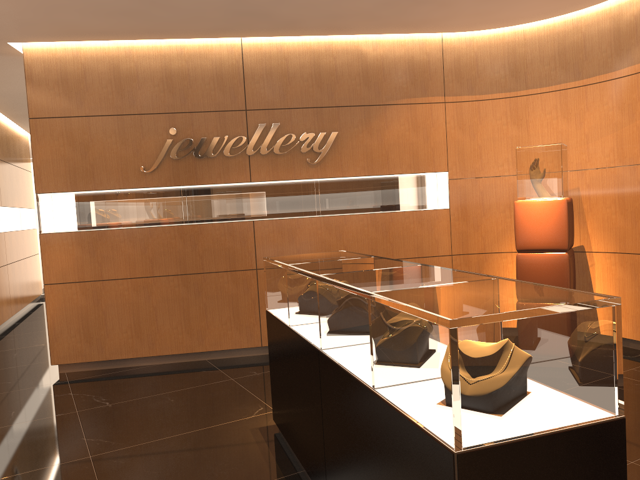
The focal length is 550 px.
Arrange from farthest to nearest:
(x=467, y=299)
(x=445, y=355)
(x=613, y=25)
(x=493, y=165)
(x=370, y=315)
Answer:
(x=493, y=165)
(x=613, y=25)
(x=370, y=315)
(x=467, y=299)
(x=445, y=355)

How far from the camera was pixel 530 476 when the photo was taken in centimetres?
162

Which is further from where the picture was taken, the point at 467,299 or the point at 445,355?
the point at 467,299

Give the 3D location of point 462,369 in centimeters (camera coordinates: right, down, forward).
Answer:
(40, 36, 154)

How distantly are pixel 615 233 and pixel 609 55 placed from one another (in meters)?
1.70

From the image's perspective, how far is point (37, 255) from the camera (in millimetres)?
11247

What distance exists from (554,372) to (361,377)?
793 mm

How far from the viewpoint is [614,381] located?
171 cm

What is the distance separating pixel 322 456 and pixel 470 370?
152cm

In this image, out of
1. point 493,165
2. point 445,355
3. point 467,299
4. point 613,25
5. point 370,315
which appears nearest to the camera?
point 445,355

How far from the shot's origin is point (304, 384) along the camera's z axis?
3.04 m

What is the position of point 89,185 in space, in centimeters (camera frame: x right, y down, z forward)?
(-234, -55, 561)

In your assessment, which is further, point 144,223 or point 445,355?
point 144,223

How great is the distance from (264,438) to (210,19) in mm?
3644

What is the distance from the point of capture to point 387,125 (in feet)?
19.5

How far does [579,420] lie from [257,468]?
86.9 inches

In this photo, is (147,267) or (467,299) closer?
(467,299)

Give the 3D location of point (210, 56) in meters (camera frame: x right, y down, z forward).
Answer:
(-1.13, -1.88, 5.69)

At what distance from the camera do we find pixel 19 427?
167 inches

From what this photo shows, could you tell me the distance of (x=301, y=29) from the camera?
547 cm

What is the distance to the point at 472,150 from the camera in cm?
605

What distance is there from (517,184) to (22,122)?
27.7ft

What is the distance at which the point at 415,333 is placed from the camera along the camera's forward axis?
5.65ft
